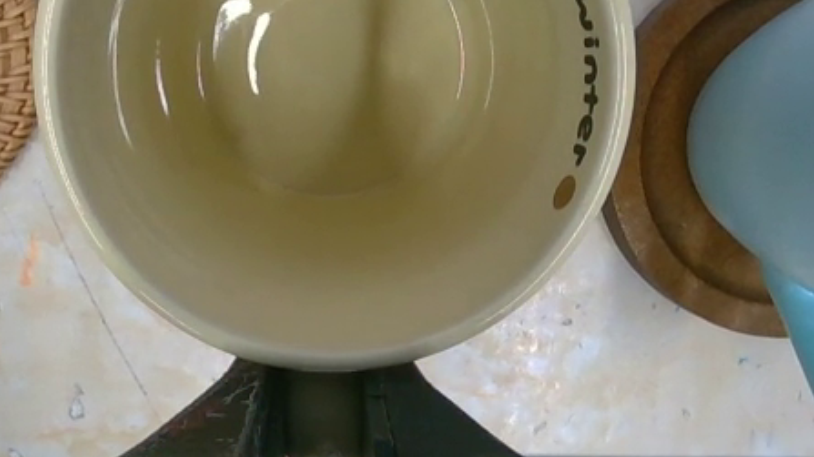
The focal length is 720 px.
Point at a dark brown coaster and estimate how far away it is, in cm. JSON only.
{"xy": [665, 230], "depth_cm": 20.1}
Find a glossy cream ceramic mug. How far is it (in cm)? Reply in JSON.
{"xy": [337, 46], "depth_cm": 13.0}
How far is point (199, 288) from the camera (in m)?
0.104
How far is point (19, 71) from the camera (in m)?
0.191
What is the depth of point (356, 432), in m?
0.113
